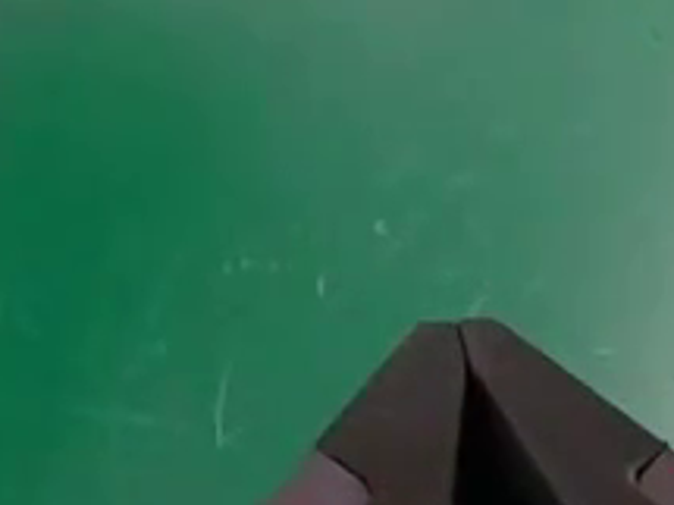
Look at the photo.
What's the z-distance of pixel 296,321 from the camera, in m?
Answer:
approximately 0.218 m
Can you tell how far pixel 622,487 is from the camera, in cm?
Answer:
approximately 6.8 cm
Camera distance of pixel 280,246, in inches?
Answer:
approximately 9.0 in
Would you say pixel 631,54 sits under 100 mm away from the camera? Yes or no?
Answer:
no
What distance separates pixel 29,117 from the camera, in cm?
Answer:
approximately 26.8 cm
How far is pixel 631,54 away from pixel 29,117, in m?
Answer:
approximately 0.154 m
